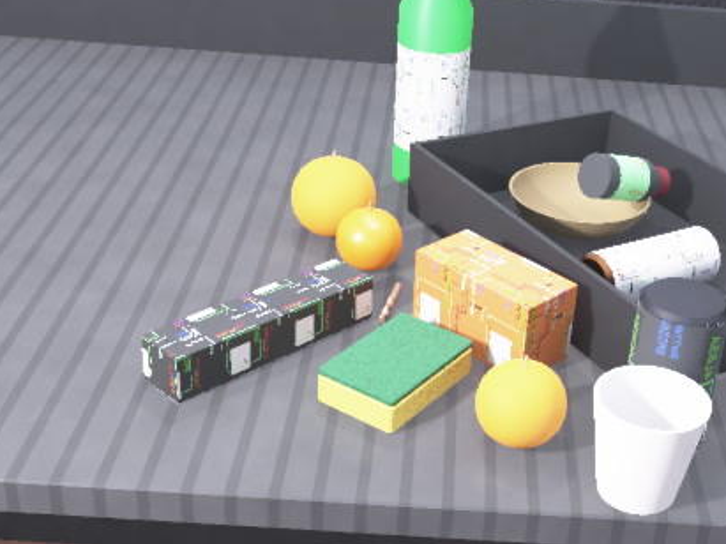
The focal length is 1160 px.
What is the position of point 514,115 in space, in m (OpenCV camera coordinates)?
(0.191, -0.197, 1.456)

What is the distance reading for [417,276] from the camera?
0.991 m

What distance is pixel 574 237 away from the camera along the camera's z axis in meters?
1.135

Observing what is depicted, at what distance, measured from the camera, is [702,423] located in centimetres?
75.9

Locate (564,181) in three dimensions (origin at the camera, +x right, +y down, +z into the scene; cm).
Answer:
(21.5, -9.7, 123.1)

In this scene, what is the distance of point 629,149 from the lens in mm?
1261

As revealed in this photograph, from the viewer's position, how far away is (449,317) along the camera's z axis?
38.42 inches

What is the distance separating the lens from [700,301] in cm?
81.7

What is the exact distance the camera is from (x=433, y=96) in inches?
47.46

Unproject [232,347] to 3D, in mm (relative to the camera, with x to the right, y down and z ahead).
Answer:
(-101, 58, 916)

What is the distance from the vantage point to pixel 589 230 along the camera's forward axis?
111.4 centimetres

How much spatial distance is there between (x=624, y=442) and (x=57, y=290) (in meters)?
0.532

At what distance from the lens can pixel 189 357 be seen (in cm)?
89.0
